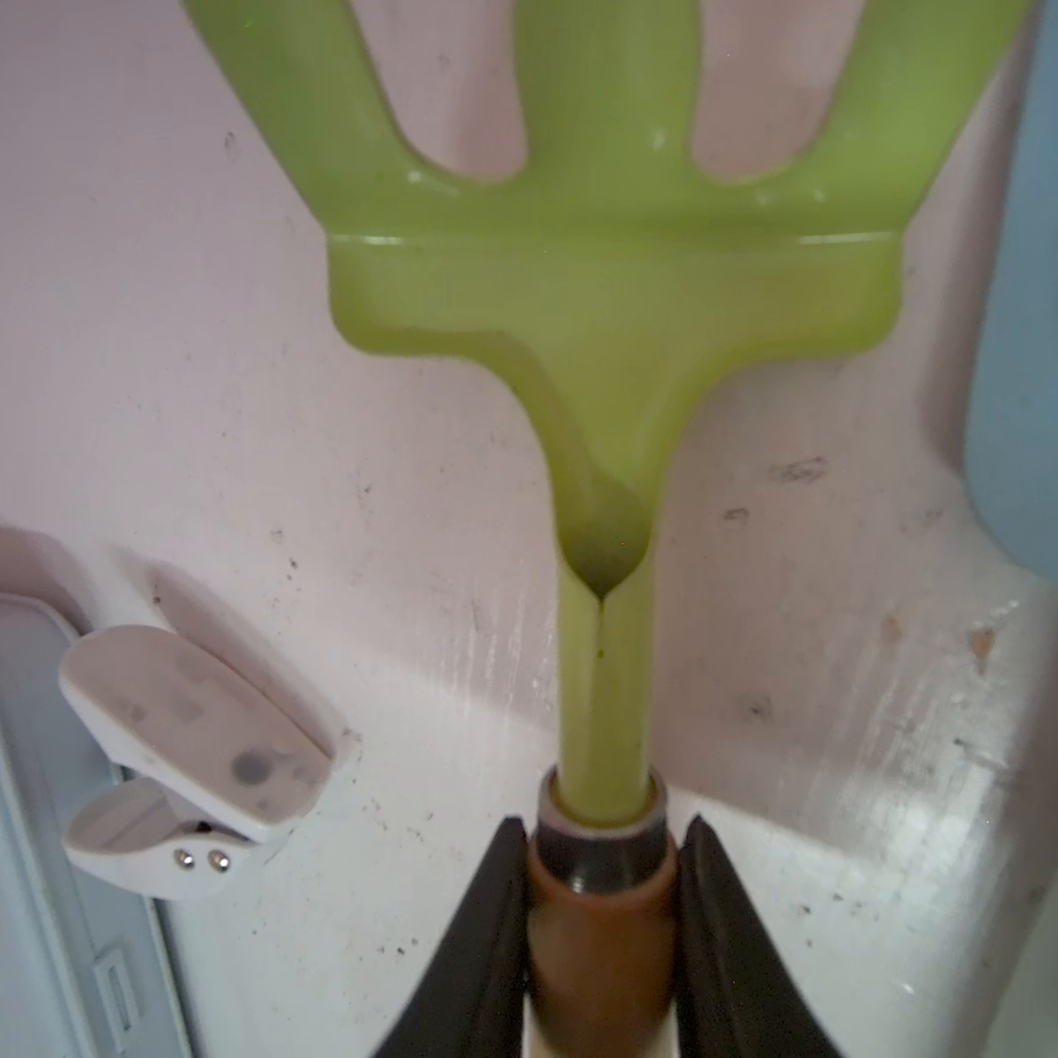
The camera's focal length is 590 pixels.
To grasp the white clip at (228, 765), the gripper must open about 52mm.
